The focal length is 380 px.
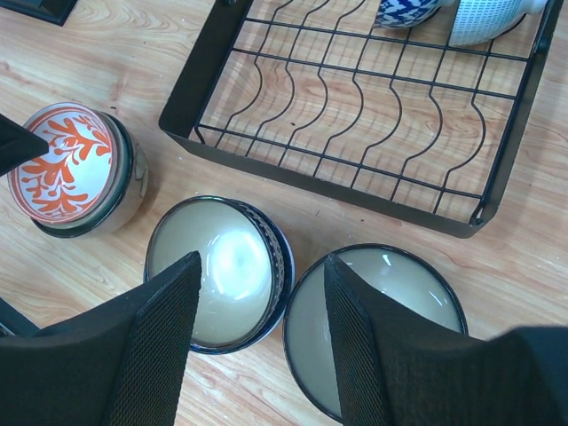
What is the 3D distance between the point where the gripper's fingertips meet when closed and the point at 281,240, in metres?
0.140

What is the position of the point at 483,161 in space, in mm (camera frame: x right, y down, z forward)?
(163, -42, 313)

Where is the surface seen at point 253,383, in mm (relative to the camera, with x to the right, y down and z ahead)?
(-27, 152, 338)

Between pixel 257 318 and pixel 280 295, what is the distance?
0.022 meters

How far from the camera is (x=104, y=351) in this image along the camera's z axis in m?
0.064

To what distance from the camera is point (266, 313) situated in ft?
0.853

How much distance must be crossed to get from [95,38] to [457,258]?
0.511m

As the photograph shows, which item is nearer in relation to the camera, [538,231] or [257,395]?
[538,231]

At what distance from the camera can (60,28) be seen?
52.2 cm

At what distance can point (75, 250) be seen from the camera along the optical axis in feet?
1.393

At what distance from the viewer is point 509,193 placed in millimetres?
320

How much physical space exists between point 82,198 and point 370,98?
30.3 cm

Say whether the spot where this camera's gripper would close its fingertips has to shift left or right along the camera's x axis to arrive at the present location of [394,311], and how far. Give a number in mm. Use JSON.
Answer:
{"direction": "right", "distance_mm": 35}

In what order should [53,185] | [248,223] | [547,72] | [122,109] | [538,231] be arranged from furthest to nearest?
[122,109] → [53,185] → [547,72] → [538,231] → [248,223]

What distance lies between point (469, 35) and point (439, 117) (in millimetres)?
66

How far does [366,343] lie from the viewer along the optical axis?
0.075 metres

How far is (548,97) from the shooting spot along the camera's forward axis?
329mm

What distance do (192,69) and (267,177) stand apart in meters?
0.126

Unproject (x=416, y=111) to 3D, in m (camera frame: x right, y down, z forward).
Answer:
(0.118, -0.091, 0.341)

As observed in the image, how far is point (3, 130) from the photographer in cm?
30.9

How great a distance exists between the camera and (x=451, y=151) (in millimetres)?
323

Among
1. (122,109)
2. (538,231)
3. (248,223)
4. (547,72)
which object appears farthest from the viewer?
(122,109)

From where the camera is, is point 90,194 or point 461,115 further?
point 90,194

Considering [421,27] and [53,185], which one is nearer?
[421,27]

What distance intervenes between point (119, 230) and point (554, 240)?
0.410m

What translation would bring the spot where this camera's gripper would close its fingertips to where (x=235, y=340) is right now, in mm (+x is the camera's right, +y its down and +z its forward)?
(-26, 72, 122)

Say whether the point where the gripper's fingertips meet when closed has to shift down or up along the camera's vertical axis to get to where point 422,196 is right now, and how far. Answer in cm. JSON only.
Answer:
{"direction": "up", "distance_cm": 3.3}
